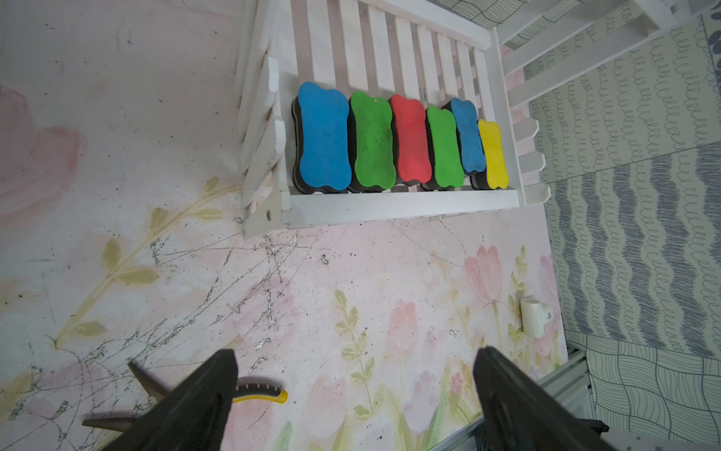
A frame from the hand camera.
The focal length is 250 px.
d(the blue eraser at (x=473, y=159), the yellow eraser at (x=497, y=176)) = 0.039 m
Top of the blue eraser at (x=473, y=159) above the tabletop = 0.152 m
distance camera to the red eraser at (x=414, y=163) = 0.211 m
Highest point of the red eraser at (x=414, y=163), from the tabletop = 0.153 m
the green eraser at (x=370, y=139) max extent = 0.069 m
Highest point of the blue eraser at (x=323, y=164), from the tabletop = 0.151 m
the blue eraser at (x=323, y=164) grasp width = 0.036 m
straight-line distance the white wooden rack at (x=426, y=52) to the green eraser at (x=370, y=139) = 0.145 m
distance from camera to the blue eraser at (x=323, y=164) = 0.173 m
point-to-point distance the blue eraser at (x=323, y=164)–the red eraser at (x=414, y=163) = 0.080 m
